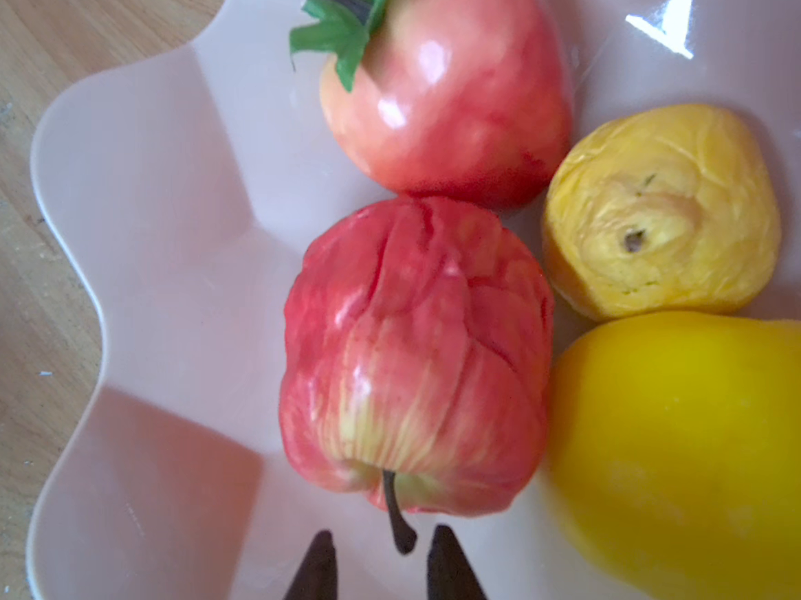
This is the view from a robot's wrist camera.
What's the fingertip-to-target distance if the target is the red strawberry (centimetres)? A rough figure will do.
10 cm

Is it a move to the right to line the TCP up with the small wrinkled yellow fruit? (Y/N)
Y

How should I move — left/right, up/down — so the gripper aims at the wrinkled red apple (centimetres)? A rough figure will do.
right: 1 cm, up: 4 cm

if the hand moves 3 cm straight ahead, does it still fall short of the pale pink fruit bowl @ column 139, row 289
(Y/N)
Y

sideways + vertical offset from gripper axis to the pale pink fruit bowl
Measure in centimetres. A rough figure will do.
left: 7 cm, up: 3 cm

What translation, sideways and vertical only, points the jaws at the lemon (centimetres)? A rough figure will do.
right: 7 cm, up: 2 cm

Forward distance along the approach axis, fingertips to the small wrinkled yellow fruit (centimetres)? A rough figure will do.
3 cm

